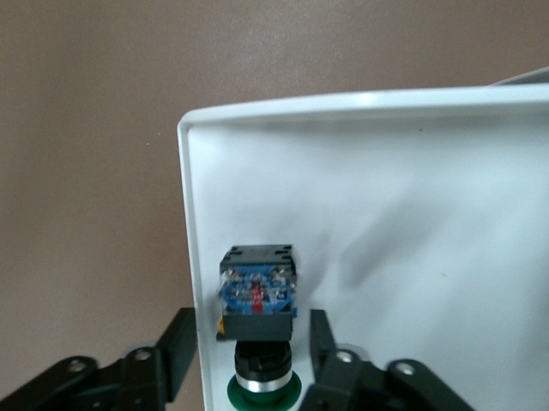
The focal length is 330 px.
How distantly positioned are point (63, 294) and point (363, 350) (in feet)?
0.83

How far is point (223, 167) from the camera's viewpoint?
192 millimetres

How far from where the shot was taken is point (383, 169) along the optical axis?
0.596 feet

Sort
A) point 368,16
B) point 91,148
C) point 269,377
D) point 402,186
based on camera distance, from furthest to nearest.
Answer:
point 91,148
point 368,16
point 402,186
point 269,377

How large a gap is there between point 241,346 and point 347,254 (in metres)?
0.08

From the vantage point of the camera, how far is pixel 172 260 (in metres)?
0.27

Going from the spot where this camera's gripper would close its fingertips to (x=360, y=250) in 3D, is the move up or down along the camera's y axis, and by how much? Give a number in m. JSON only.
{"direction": "up", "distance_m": 0.034}

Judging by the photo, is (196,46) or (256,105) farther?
(196,46)

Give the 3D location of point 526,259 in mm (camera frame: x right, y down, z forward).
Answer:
(140, 29, 185)

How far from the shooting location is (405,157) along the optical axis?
179mm

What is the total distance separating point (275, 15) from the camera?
0.22m

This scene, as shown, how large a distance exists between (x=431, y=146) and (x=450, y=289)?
3.35 inches

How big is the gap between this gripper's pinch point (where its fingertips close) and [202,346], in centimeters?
6.6

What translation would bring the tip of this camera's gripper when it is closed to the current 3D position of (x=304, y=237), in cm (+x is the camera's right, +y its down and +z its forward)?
(2.7, -4.2, 3.2)

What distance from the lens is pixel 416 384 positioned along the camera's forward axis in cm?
9.8

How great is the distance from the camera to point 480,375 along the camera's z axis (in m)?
0.20

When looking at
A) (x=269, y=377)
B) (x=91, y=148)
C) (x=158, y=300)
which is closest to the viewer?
(x=269, y=377)

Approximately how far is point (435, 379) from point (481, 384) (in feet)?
0.48

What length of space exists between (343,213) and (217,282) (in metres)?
0.09

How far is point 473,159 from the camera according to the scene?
0.18 meters

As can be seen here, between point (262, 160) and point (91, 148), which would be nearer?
point (262, 160)

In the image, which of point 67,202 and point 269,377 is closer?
point 269,377

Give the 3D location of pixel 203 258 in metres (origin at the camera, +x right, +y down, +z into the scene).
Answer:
(-0.045, 0.032, 0.205)

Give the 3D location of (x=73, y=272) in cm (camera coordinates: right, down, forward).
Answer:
(-17.2, 5.6, 27.9)

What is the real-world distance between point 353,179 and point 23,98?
252mm

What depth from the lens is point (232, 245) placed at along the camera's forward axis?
0.20 m

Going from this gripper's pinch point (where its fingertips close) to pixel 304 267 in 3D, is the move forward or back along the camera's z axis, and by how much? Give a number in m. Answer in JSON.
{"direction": "forward", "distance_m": 0.035}
